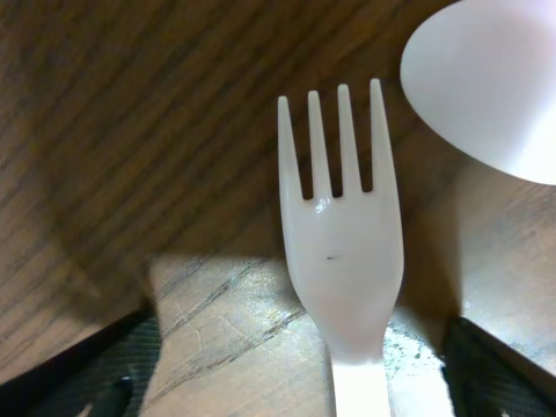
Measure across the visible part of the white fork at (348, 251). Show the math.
Actual span ≈ 2.7 cm
Endpoints: (287, 258), (402, 245)
Apparent span = √((402 - 287)² + (258 - 245)²) = 116 px
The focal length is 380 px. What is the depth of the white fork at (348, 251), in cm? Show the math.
Depth = focal length · actual span / apparent span = 380 · 2.7 / 116 = 8.8 cm
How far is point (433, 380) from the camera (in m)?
0.101
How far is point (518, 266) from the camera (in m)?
0.088
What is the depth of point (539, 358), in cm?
9.7
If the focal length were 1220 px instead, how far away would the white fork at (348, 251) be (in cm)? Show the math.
Depth = focal length · actual span / apparent span = 1220 · 2.7 / 116 = 28.4 cm
